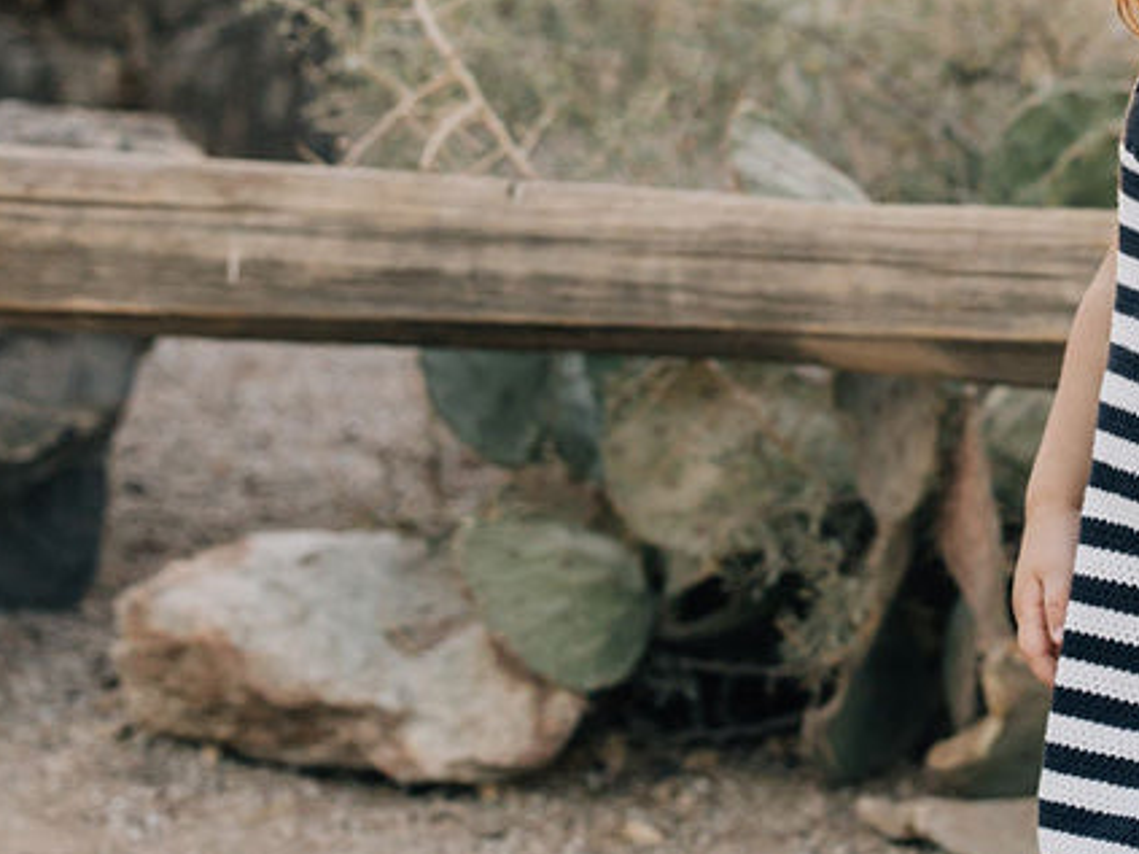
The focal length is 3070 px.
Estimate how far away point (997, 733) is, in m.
3.008
